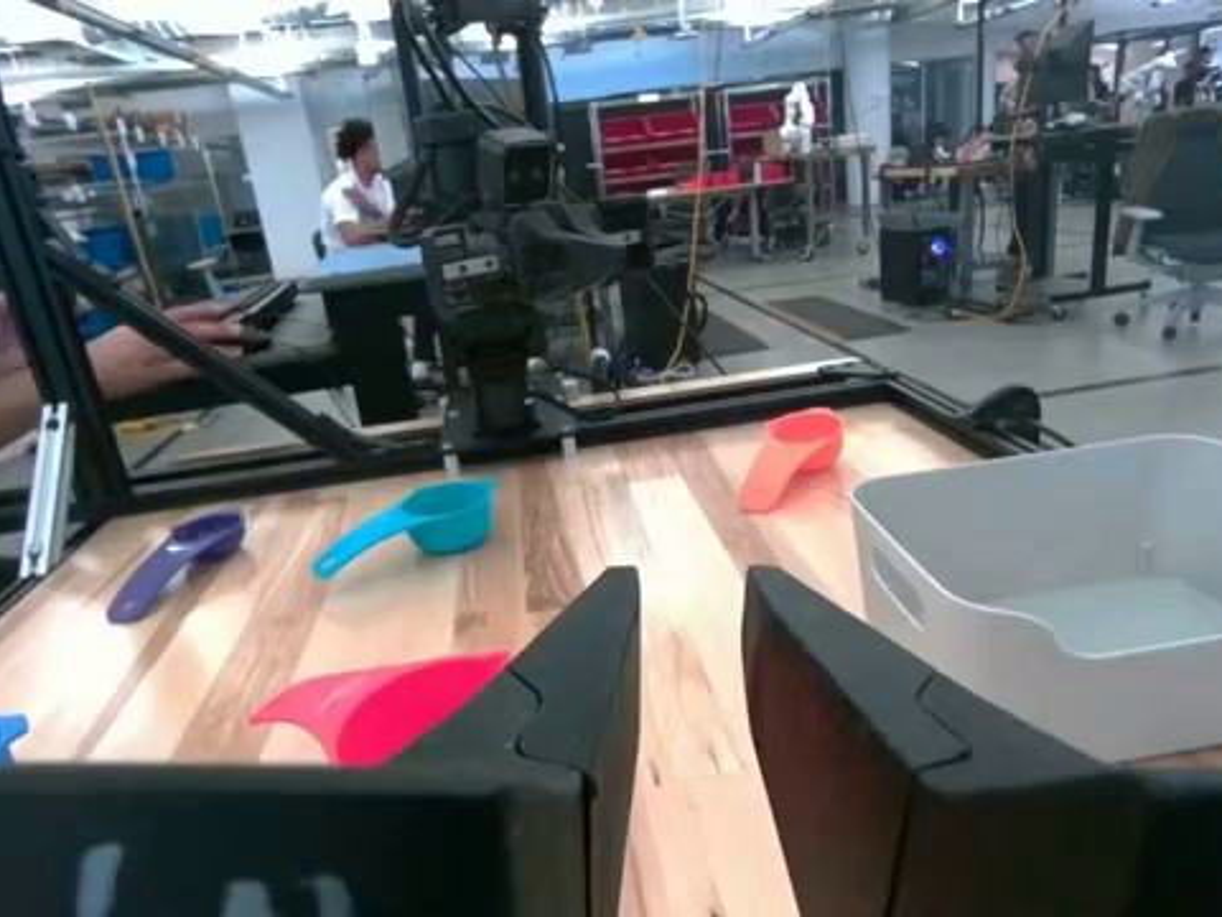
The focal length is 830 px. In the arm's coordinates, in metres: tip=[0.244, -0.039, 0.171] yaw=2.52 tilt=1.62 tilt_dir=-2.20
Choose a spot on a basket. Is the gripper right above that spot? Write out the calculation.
Basket: at (1151, 587)
Spot straight below the gripper: below the picture
Offset right in the picture ≈ 0.259 m
Offset up in the picture ≈ 0.298 m
Picture right, in the arm's axes = (cos(yaw), sin(yaw)) = (cos(2.52), sin(2.52)) = (-0.813, 0.582)
Picture up, in the arm's axes = (-sin(yaw), cos(yaw)) = (-0.582, -0.813)
Move = offset right × picture right + offset up × picture up = 0.259 × (-0.813, 0.582) + 0.298 × (-0.582, -0.813) = (-0.384, -0.092) m
Goal = tip + move = (0.244, -0.039) + (-0.384, -0.092) = (-0.140, -0.131) m
Distance to move = √((-0.384)² + (-0.092)²) = 0.395 m
Lined up (within 0.02 m)? 0.395 ≥ 0.02, so no
